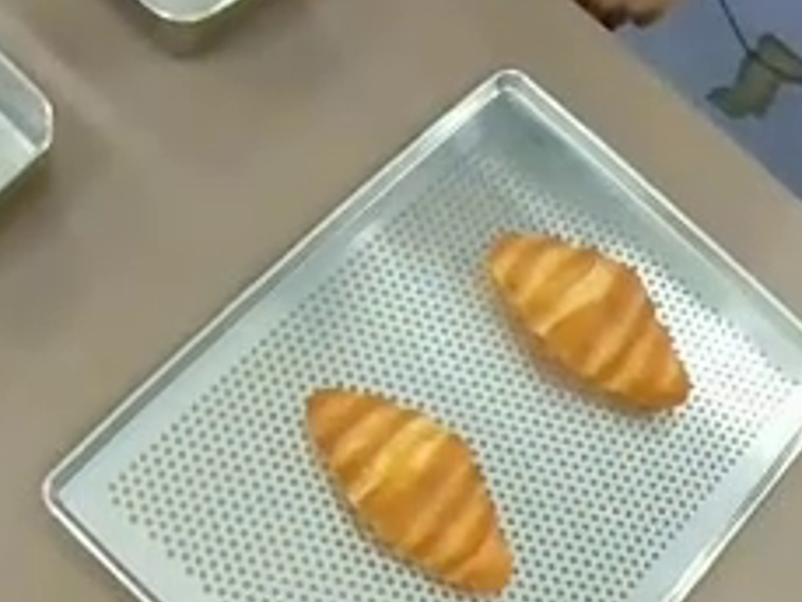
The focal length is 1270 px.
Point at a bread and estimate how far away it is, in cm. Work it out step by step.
Pixel: (411, 481)
Endpoints: (323, 393), (509, 579)
Size in the image = sqrt((509 - 323)**2 + (579 - 393)**2) = 263 px
Actual size ~ 14.5 cm
Distance = focal length * actual size / size in the image = 1270 * 14.5 / 263 = 70.0 cm
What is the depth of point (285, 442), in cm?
70.8
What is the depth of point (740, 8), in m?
2.07
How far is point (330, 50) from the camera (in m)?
0.80
